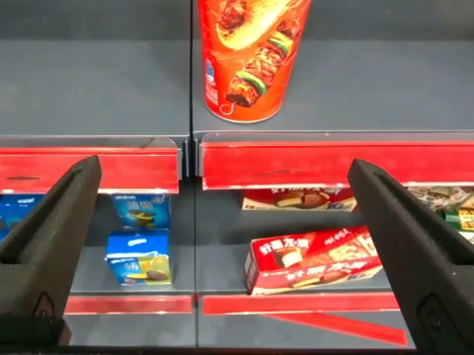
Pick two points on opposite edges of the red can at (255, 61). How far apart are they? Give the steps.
Physical size ~ 6.5 cm
Edge pixels: (202, 61), (293, 61)
Size in pixels = 293 - 202 = 91 px
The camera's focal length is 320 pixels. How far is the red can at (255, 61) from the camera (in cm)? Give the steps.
Depth = focal length * physical size / size in pixels = 320 * 6.5 / 91 = 22.9 cm
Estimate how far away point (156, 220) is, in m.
0.57
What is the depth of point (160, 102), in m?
0.28
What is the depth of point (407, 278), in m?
0.09
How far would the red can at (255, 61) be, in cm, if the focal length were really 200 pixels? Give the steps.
Depth = focal length * physical size / size in pixels = 200 * 6.5 / 91 = 14.3 cm
